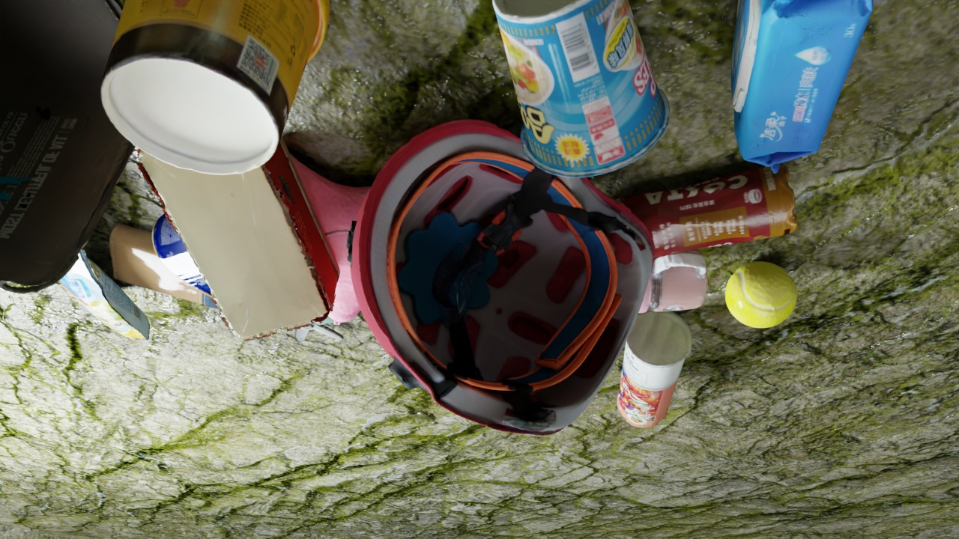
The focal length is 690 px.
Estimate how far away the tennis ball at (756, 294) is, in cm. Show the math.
Edge pixels: (725, 294), (797, 294)
Physical span across the view: about 7.1 cm
Span in the image = 797 - 725 = 72 px
Depth = focal length * physical span / span in the image = 690 * 7.1 / 72 = 68.0 cm
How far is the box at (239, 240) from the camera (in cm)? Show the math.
Edge pixels: (141, 153), (324, 317)
Physical span across the view: about 18.1 cm
Span in the image = sqrt((324 - 141)^2 + (317 - 153)^2) = 246 px
Depth = focal length * physical span / span in the image = 690 * 18.1 / 246 = 50.8 cm
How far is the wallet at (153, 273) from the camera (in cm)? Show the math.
Edge pixels: (113, 272), (215, 301)
Physical span across the view: about 10.8 cm
Span in the image = sqrt((215 - 113)^2 + (301 - 272)^2) = 106 px
Depth = focal length * physical span / span in the image = 690 * 10.8 / 106 = 70.3 cm
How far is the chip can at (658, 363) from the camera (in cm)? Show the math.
Edge pixels: (673, 312), (630, 425)
Physical span across the view: about 14.8 cm
Span in the image = sqrt((673 - 630)^2 + (425 - 312)^2) = 121 px
Depth = focal length * physical span / span in the image = 690 * 14.8 / 121 = 84.4 cm
